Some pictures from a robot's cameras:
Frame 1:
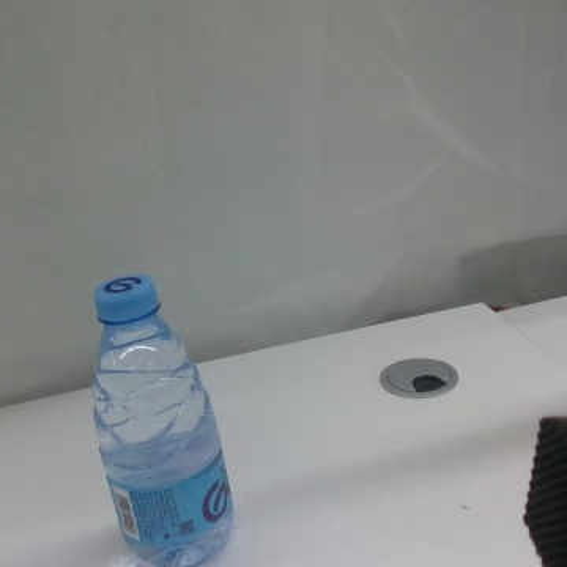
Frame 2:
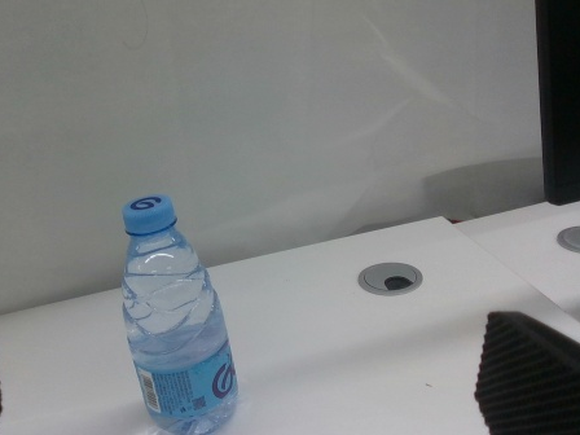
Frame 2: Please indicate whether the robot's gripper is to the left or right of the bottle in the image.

right

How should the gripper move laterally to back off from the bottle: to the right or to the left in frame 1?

right

